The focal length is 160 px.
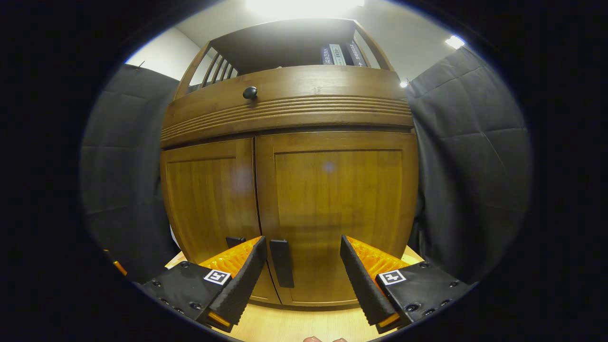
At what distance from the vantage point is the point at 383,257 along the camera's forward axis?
3.63 inches

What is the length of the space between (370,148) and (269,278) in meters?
0.358

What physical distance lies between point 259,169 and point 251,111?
118mm

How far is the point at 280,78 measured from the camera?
22.4cm

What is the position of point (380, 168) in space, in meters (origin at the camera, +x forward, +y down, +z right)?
(0.221, -0.011, 0.120)

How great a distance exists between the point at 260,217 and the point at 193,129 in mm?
251

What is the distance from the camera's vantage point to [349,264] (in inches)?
4.26

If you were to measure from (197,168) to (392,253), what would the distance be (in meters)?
0.438

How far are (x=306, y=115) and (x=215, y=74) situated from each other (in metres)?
0.610

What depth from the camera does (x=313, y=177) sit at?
23.5 cm

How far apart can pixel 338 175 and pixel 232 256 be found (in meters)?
0.189

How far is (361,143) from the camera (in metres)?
0.221

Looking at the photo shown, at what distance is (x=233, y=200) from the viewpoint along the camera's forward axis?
0.251 meters

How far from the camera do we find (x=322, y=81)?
8.57 inches

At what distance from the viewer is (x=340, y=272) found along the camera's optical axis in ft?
0.817

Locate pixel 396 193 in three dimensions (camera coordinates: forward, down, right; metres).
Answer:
(0.221, 0.036, 0.155)

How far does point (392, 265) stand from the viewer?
0.078 meters

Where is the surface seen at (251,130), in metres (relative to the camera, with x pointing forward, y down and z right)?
(0.236, -0.085, -0.090)
